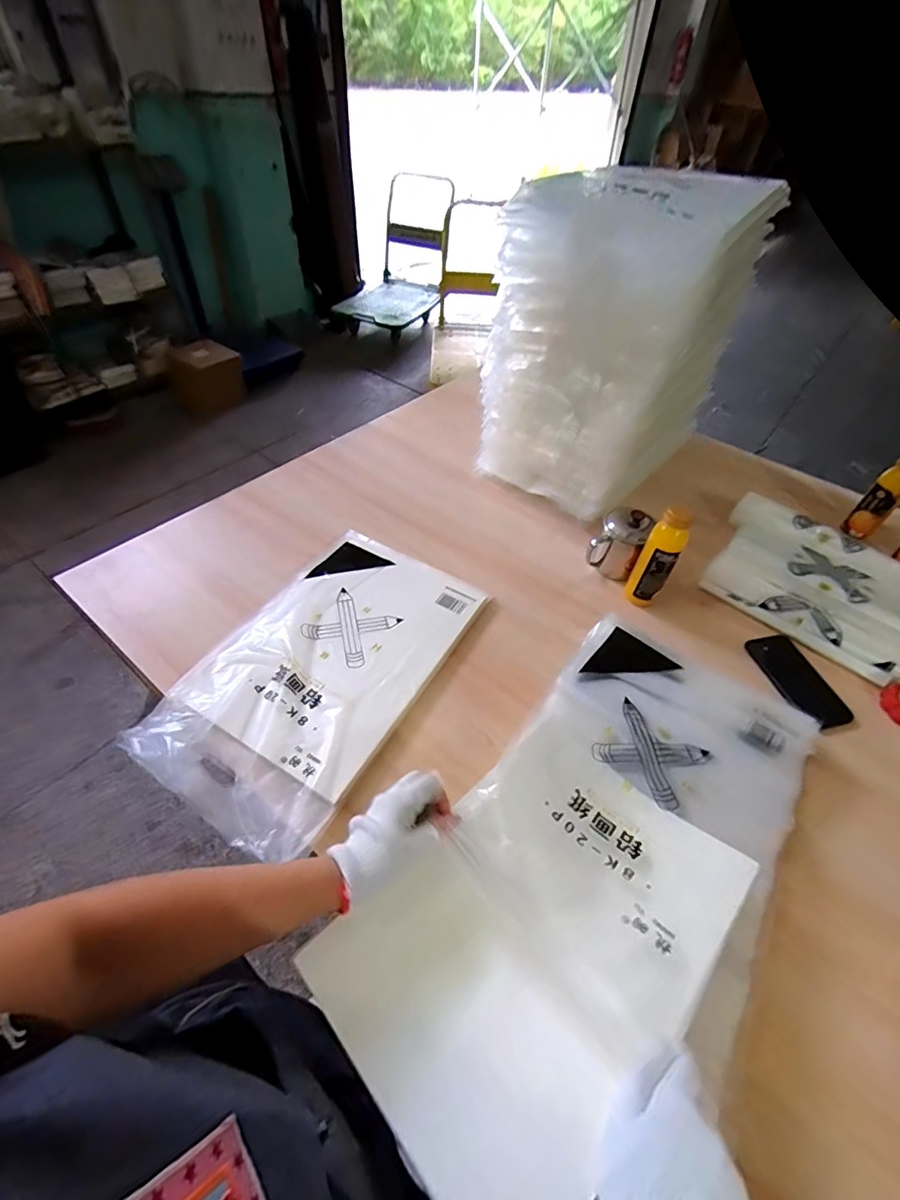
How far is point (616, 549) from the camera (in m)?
0.77
